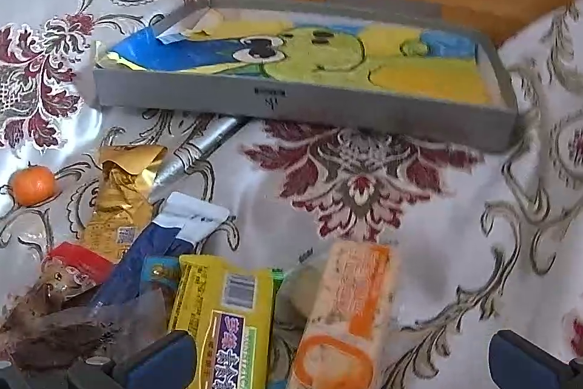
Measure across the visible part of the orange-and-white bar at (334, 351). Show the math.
Physical size ≈ 3.5 cm
Edges: (299, 341), (377, 365)
Size in the image = √((377 − 299)² + (365 − 341)²) = 82 px
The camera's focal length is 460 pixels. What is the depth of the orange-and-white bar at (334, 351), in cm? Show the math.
Distance from the camera = focal length × physical size / size in the image = 460 × 3.5 / 82 = 19.6 cm
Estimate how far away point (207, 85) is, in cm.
32.6
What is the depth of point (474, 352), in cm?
22.8
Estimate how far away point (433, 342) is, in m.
0.241
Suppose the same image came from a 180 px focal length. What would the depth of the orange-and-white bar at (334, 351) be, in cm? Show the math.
Distance from the camera = focal length × physical size / size in the image = 180 × 3.5 / 82 = 7.7 cm
